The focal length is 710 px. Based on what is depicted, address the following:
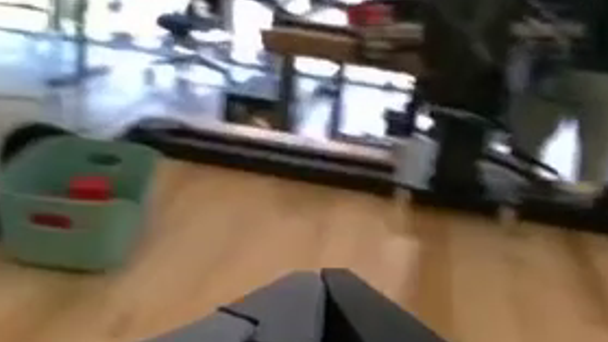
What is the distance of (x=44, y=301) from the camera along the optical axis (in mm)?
463

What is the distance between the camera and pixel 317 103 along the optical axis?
3360 mm

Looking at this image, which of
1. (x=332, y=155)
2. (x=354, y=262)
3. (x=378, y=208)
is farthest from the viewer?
(x=332, y=155)

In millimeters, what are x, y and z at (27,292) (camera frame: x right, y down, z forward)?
(-191, 84, 472)

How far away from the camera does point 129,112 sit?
160.05 inches

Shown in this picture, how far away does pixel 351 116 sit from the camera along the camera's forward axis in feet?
11.404

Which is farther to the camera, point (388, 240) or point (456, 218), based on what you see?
point (456, 218)

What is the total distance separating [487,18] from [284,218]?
25.4cm

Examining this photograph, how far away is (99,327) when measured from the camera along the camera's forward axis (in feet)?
1.455

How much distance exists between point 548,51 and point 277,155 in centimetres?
32.2

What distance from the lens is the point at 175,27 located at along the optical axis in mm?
4801

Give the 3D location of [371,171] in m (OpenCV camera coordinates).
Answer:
(0.074, 0.000, 0.807)

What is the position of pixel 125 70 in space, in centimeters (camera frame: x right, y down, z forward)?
(-128.6, -71.8, 499.1)

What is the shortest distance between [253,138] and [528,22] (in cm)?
37.7

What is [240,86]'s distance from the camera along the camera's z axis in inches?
117.61

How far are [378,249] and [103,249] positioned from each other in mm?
244

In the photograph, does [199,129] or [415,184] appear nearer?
[415,184]

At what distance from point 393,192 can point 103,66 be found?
4508 mm

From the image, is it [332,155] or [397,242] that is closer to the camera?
[397,242]

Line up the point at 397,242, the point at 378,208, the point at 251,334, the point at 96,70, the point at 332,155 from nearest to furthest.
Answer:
the point at 251,334, the point at 397,242, the point at 378,208, the point at 332,155, the point at 96,70

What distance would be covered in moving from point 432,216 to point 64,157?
36.4 cm

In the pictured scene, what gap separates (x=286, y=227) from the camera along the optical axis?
0.650 m

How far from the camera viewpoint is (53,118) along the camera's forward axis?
148.36 inches
